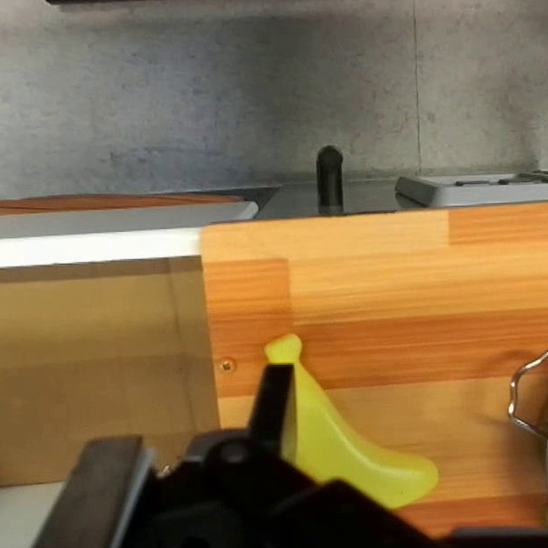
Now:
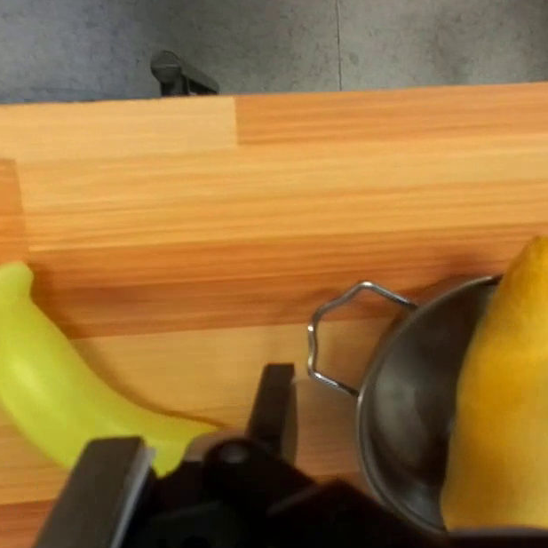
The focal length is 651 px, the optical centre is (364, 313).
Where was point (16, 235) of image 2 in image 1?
[284, 313]
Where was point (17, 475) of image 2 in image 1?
hidden
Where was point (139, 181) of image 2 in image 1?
[376, 273]
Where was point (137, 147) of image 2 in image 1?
[376, 248]
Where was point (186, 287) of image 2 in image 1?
[404, 350]
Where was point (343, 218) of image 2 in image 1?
[524, 297]
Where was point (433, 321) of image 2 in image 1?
out of view
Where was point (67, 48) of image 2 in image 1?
[177, 113]
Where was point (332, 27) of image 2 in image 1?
[412, 89]
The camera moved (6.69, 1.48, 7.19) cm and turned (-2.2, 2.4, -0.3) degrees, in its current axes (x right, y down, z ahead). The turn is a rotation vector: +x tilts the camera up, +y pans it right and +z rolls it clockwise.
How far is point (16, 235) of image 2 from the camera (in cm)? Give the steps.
In image 1: (284, 313)
Lens distortion: small
With the camera's turn undone = (284, 313) rotated by (2.2, -2.4, 0.3) degrees = (256, 287)
Parallax in x = 256 - 16 = 240 px
Pixels from centre = 256 - 364 = -108 px
Depth = (focal length · move right - pixels from centre · move ahead) / parallax = (651 · 6.69 - (-108) · 7.19) / 240 = (4355.19 - (-776.52)) / 240 = 5131.71 / 240 = 21.4 cm
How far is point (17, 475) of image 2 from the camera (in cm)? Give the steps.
In image 1: hidden, so can't triangulate
Estimated depth ≈ 23.6 cm
